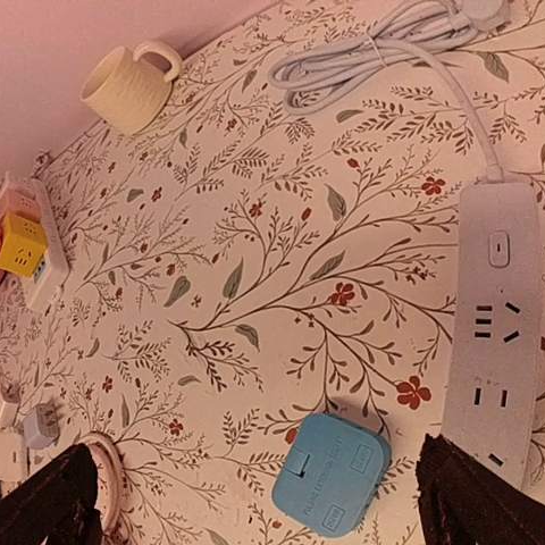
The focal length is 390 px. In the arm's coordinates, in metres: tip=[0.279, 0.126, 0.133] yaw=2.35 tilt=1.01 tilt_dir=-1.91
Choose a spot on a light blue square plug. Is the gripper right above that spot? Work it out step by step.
Light blue square plug: at (330, 488)
Going straight down, the gripper lands at: (384, 444)
Gap right in the picture ≈ -0.030 m
Gap up in the picture ≈ -0.024 m
Picture right, in the arm's axes = (cos(yaw), sin(yaw)) = (cos(2.35), sin(2.35)) = (-0.703, 0.711)
Picture up, in the arm's axes = (-sin(yaw), cos(yaw)) = (-0.711, -0.703)
Move = gap right · picture right + gap up · picture up = -0.030 · (-0.703, 0.711) + (-0.024) · (-0.711, -0.703) = (0.038, -0.004) m
New position = tip + move = (0.279, 0.126) + (0.038, -0.004) = (0.317, 0.122) m
Length of the move = √(0.038² + (-0.004)²) = 0.038 m
Lined up (within 0.02 m)? 0.038 ≥ 0.02, so no
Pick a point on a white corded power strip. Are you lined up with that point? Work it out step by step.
White corded power strip: at (489, 341)
Going straight down, the gripper lands at: (384, 444)
Gap right in the picture ≈ 0.061 m
Gap up in the picture ≈ 0.041 m
Picture right, in the arm's axes = (cos(yaw), sin(yaw)) = (cos(2.35), sin(2.35)) = (-0.703, 0.711)
Picture up, in the arm's axes = (-sin(yaw), cos(yaw)) = (-0.711, -0.703)
Move = gap right · picture right + gap up · picture up = 0.061 · (-0.703, 0.711) + 0.041 · (-0.711, -0.703) = (-0.072, 0.015) m
New position = tip + move = (0.279, 0.126) + (-0.072, 0.015) = (0.207, 0.141) m
Length of the move = √((-0.072)² + 0.015²) = 0.074 m
Lined up (within 0.02 m)? 0.074 ≥ 0.02, so no
